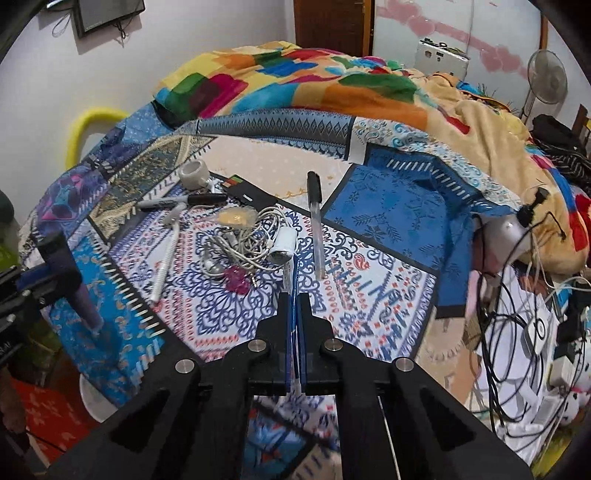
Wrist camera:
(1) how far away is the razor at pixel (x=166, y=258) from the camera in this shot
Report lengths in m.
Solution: 0.199 metres
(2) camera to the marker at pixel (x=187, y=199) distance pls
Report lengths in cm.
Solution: 23.5 centimetres
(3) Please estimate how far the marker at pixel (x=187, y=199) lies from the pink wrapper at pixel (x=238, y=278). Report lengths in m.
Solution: 0.120 metres
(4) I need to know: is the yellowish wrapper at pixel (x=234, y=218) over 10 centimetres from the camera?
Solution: yes
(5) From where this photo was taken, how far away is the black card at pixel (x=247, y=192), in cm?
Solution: 23.8 centimetres
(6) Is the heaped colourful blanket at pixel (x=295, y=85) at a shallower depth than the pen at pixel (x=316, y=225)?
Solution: no
